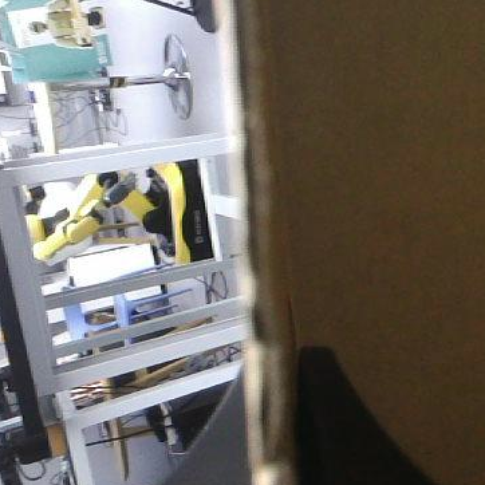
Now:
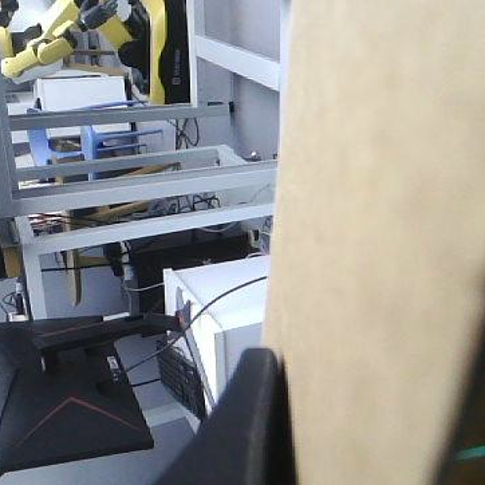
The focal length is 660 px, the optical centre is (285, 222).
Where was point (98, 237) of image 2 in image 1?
[139, 402]
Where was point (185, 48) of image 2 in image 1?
[203, 209]
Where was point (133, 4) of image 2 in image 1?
[151, 176]
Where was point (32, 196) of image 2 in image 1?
[72, 369]
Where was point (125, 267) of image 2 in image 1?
[168, 430]
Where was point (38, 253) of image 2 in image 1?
[81, 427]
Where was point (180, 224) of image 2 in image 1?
[218, 377]
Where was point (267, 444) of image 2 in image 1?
on the gripper
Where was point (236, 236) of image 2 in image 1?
hidden
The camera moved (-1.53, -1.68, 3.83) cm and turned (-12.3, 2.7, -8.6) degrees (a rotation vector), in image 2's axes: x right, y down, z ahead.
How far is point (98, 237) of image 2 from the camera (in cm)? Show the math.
In image 1: (139, 402)
Lens distortion: small
Without the rotation = (139, 402) rotated by (12.3, -2.7, 8.6) degrees = (97, 232)
Parallax in y = 232 - 237 = -5 px, too small to triangulate
Depth by eye ~ 189.3 cm
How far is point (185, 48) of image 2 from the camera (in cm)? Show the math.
In image 1: (203, 209)
Lens distortion: small
Without the rotation = (203, 209) rotated by (12.3, -2.7, 8.6) degrees = (182, 49)
Parallax in x = 182 - 185 = -3 px, too small to triangulate
Depth by eye ~ 278.3 cm
